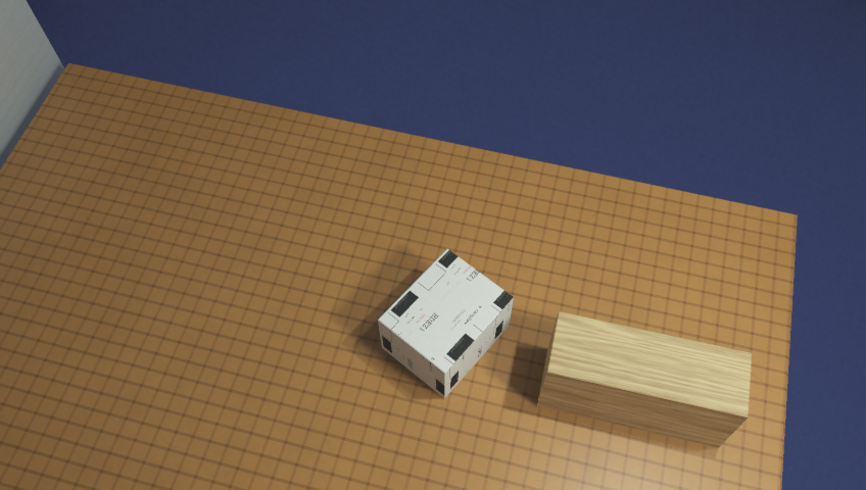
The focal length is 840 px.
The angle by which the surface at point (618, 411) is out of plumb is 0 degrees.
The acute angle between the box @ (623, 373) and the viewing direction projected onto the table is 75 degrees.
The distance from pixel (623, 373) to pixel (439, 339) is 0.150 metres.
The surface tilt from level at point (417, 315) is 0 degrees.
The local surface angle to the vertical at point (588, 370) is 90 degrees.
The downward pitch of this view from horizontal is 60 degrees.
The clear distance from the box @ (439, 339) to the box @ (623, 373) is 0.041 metres.
